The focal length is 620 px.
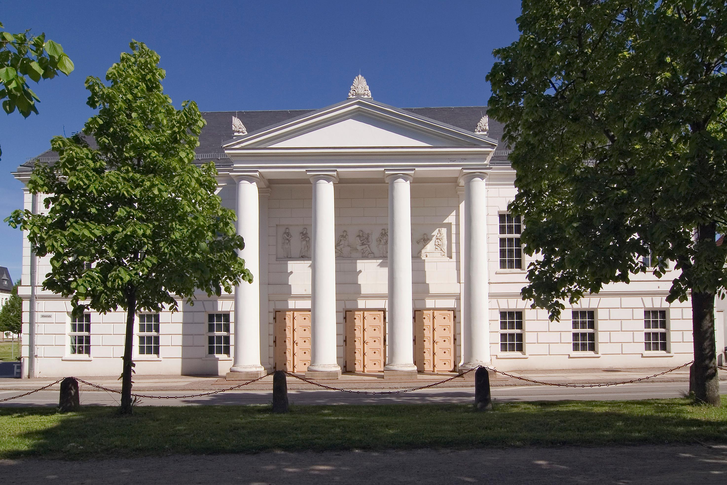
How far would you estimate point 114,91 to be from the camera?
42.4 feet

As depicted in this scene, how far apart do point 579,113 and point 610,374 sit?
1515 cm

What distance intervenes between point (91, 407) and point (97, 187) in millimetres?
5620

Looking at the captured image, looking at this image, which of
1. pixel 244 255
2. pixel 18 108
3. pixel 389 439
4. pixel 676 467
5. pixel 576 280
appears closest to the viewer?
pixel 18 108

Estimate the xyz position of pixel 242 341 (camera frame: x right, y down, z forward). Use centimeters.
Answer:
(-451, 370, 2305)

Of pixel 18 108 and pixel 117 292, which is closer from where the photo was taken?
pixel 18 108

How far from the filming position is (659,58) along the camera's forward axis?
398 inches

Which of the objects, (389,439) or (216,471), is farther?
(389,439)

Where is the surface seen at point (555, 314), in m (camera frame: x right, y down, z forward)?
(4.00, 1.49, 12.80)

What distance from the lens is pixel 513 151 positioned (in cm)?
1353

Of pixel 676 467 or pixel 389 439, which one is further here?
pixel 389 439

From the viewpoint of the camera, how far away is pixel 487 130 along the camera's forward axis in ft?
80.9

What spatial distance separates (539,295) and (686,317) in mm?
17401

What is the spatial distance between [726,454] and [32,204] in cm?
2617

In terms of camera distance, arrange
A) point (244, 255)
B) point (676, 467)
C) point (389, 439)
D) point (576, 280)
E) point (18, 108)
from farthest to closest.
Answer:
point (244, 255) → point (576, 280) → point (389, 439) → point (676, 467) → point (18, 108)

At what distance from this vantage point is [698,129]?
1146 cm

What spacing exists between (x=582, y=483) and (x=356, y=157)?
17440 mm

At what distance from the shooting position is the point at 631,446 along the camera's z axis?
9484 mm

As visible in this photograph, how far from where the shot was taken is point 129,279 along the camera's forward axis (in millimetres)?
12586

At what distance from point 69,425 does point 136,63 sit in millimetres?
7820

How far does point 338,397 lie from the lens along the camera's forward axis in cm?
1773

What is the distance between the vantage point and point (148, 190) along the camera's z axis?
42.2ft

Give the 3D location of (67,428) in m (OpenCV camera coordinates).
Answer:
(-5.46, 3.43, 11.37)
